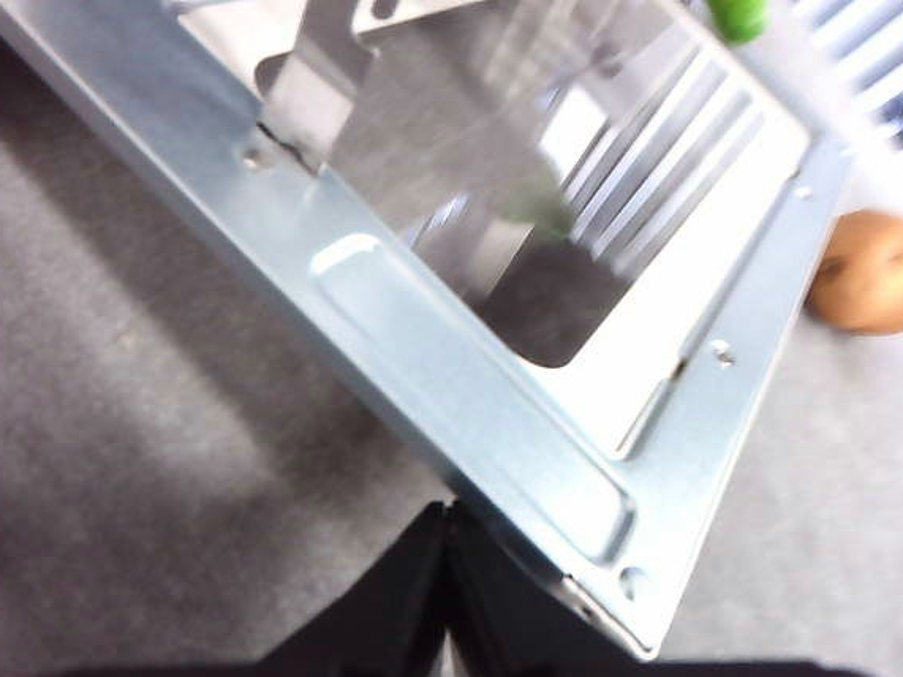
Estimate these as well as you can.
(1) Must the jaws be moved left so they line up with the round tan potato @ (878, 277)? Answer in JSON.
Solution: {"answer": false}
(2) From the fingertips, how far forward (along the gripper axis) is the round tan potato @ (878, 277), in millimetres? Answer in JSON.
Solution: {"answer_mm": 239}
